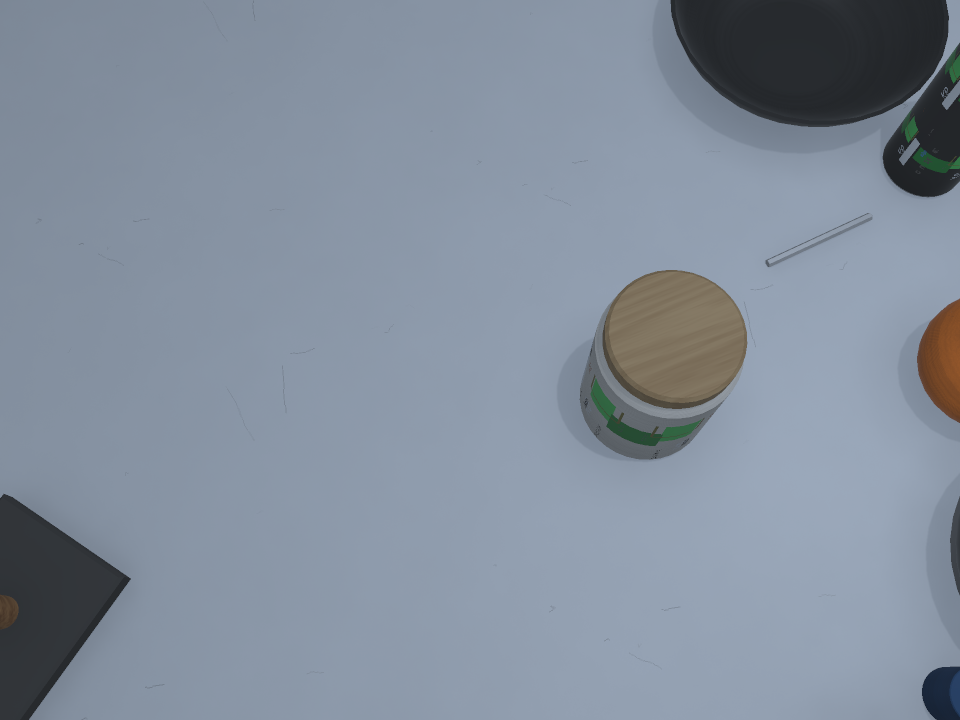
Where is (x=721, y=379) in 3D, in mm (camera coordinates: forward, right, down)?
(475, 121, 10)

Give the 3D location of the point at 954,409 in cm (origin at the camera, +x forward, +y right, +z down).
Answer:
(55.1, 27.5, 2.9)

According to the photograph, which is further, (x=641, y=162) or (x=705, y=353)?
(x=641, y=162)

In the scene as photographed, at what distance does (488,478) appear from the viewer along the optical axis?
58.1 centimetres

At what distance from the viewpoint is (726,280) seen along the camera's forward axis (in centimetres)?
62.2

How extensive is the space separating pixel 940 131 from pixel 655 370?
25.9cm

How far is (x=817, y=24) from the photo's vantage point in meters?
0.682

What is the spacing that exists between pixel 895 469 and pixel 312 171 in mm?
424

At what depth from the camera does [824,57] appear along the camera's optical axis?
67.2 centimetres

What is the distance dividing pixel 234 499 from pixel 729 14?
18.91 inches

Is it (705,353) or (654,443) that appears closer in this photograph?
(705,353)

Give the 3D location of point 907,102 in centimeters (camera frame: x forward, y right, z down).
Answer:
(66.4, 29.9, -18.0)

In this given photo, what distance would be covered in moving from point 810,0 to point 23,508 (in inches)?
24.81

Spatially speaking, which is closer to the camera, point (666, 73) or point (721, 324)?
point (721, 324)

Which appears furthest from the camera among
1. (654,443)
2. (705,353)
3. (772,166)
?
(772,166)

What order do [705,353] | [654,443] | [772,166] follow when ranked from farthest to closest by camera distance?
1. [772,166]
2. [654,443]
3. [705,353]

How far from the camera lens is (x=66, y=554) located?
0.554m

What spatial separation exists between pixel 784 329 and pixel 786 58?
0.672ft

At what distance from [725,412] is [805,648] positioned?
145 mm

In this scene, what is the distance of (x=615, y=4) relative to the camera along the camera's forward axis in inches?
27.33

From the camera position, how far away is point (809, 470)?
580 mm

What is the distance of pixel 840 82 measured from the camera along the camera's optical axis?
0.665 metres

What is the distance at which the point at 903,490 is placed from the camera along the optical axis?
57.5 cm
